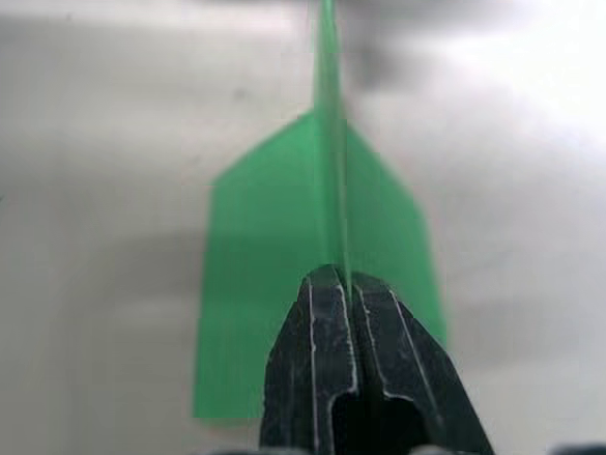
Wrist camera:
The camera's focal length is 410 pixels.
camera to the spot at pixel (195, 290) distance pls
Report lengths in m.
0.117 metres

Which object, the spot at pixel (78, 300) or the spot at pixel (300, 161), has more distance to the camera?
The spot at pixel (300, 161)

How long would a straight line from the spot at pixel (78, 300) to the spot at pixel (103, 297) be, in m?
0.006 metres

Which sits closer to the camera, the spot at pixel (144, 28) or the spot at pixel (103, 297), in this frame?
The spot at pixel (103, 297)

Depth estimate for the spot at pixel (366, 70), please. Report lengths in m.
0.181 metres

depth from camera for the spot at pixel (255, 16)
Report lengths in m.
0.187 metres

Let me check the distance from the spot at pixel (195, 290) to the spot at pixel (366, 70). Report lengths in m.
0.124 metres

